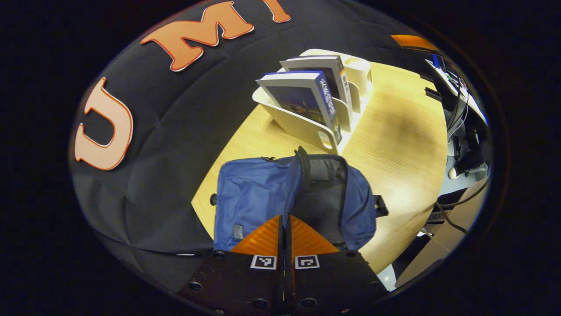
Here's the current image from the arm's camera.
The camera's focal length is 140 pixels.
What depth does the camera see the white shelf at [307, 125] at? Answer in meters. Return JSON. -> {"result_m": 0.296}
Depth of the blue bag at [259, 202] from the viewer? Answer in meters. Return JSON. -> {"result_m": 0.328}
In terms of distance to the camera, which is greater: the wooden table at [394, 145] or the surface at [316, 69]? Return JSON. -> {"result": "wooden table at [394, 145]"}
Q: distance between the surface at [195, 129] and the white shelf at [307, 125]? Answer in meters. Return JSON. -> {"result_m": 0.403}
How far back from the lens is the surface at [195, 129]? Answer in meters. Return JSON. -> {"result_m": 0.441}
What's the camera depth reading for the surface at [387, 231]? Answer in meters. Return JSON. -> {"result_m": 0.221}
